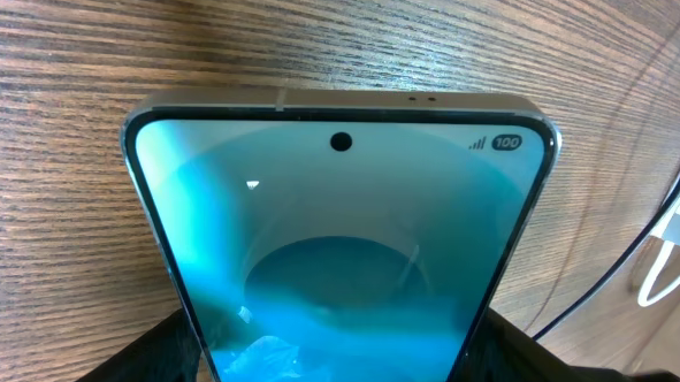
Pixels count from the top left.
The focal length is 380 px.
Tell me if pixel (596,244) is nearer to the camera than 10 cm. no
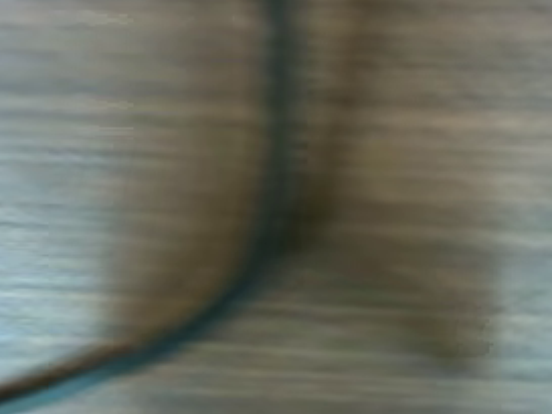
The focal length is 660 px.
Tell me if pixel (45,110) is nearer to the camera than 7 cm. no
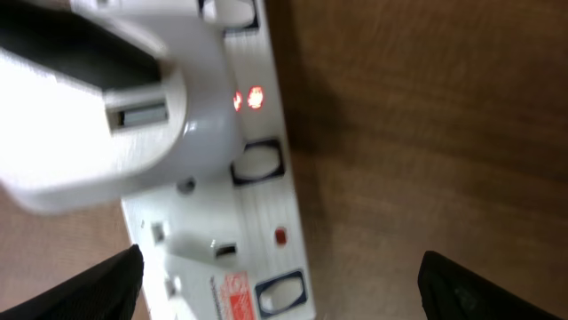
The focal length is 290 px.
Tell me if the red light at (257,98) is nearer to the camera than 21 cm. yes
